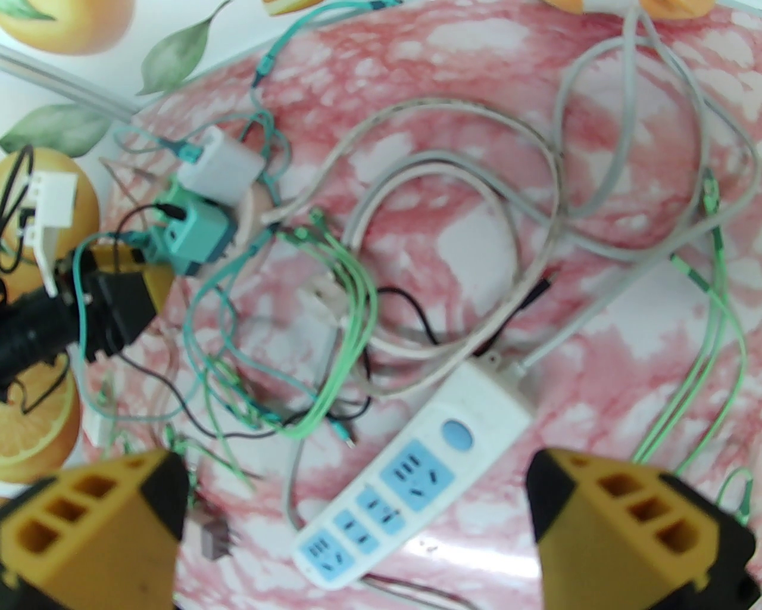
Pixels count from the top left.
Q: Suppose the power strip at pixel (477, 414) is slid to the right in the camera's view while the gripper stays still. Relative to the gripper, is the power strip moving away from it or toward it?
A: away from it
Q: Taking image rows numbered from the top, is the row of the white plug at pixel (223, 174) minus the row of the power strip negative or positive?
A: negative
Q: If your gaze crosses the photo side to side and lands on the power strip later than the white plug, which edge is it heading toward, right or left?
A: right
Q: If rows were numbered upward starting from the bottom edge, which of the power strip or the white plug would be in a lower-numbered row?
A: the power strip
Q: Would you agree or disagree that, from the camera's view, the white plug is not on the gripper's left?
A: disagree
Q: If the camera moved only as far as the power strip is away, would it still fall short of the white plug?
A: yes
